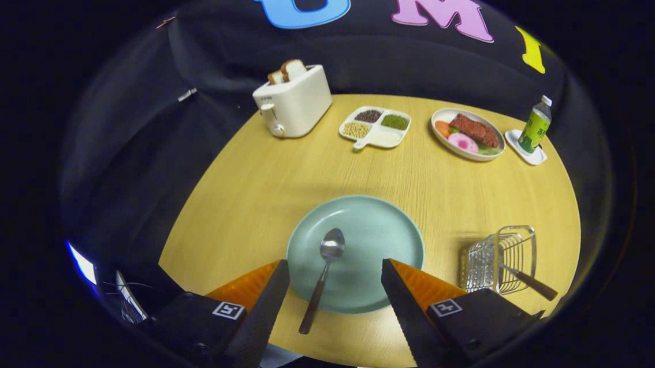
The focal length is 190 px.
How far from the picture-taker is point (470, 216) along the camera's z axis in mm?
243

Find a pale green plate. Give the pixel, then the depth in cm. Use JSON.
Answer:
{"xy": [387, 229], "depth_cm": 26.6}

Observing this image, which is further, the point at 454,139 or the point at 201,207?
the point at 201,207

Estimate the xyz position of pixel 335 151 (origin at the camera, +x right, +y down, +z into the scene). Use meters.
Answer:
(0.017, -0.082, 0.418)

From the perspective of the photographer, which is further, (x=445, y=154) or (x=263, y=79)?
(x=263, y=79)

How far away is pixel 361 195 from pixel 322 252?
0.387 ft

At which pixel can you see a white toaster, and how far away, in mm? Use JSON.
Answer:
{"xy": [294, 103], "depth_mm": 398}

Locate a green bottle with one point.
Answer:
(535, 126)

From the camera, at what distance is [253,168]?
0.453m

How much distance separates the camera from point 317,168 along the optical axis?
39.5 cm

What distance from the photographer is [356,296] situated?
210 mm

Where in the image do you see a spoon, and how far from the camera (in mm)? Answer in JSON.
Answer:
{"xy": [324, 273], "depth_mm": 240}

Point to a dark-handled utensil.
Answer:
(531, 283)

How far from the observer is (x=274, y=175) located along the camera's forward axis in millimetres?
412

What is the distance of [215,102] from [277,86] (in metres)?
0.595

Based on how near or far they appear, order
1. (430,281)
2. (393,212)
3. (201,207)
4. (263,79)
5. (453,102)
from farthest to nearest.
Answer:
(263,79) → (453,102) → (201,207) → (393,212) → (430,281)

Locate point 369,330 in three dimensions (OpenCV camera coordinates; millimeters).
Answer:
(53, 225, 173)

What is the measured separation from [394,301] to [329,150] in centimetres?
37.5

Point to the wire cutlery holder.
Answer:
[497,258]

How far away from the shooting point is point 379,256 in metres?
0.243

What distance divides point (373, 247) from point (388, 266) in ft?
0.429

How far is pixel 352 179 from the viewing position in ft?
1.158

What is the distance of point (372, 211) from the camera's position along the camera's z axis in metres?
0.290
